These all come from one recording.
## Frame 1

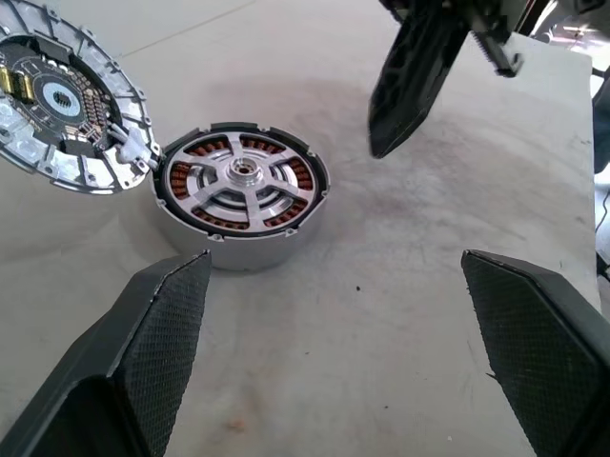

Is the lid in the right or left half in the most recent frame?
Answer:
left
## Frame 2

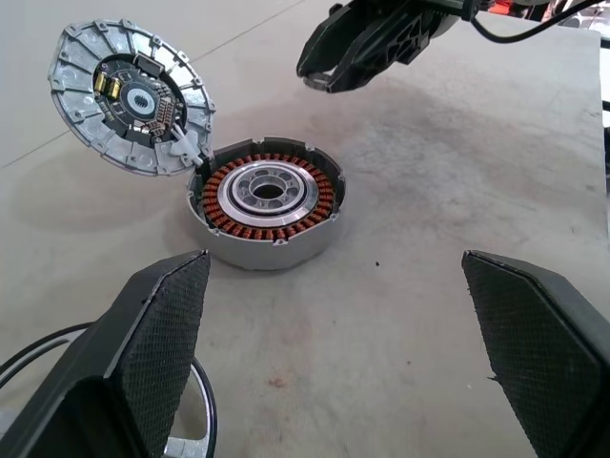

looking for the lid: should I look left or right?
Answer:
left
